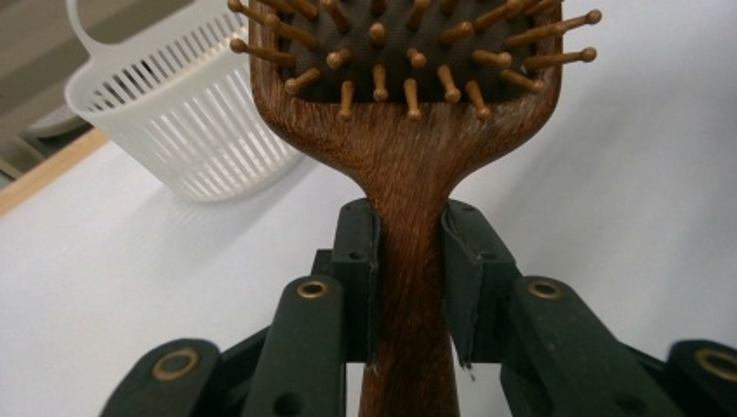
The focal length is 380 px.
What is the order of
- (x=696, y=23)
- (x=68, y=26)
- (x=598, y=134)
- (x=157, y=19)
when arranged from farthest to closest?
(x=157, y=19) → (x=68, y=26) → (x=696, y=23) → (x=598, y=134)

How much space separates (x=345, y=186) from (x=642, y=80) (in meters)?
0.20

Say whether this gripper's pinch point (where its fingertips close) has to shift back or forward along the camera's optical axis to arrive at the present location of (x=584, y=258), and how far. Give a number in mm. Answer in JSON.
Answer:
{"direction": "forward", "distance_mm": 70}

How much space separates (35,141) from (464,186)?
192.1cm

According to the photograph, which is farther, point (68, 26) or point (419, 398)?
point (68, 26)

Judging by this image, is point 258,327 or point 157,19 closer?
point 258,327

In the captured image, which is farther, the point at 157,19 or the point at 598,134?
the point at 157,19

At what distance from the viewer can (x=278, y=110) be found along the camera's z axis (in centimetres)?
8.0

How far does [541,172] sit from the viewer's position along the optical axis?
8.67 inches

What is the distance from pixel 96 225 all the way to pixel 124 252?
0.05 meters

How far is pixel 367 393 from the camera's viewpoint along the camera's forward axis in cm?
8.7

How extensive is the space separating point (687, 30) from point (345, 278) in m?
0.32

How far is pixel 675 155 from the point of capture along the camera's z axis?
20.4cm

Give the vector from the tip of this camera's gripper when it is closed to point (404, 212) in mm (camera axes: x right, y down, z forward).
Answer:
(-2, -7, -29)

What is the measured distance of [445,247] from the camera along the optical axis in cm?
8.4

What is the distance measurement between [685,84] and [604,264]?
0.471 feet

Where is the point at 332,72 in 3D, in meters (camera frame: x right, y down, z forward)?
(-0.008, -0.029, 0.079)

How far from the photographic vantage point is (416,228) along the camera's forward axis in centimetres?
8.5

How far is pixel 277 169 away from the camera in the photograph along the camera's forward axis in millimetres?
268

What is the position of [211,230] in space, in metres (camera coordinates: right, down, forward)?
(-0.109, 0.015, 0.260)

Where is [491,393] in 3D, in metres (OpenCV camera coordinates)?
(0.052, 0.079, 0.160)

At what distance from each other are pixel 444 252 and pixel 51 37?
1.44 meters

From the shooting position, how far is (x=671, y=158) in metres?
0.20

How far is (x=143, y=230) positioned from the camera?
27.7 centimetres

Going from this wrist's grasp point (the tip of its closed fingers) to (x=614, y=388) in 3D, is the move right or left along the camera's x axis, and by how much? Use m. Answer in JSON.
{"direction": "right", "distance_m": 0.020}

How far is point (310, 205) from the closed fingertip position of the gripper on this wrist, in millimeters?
146

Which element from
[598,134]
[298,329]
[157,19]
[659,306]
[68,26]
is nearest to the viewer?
[298,329]
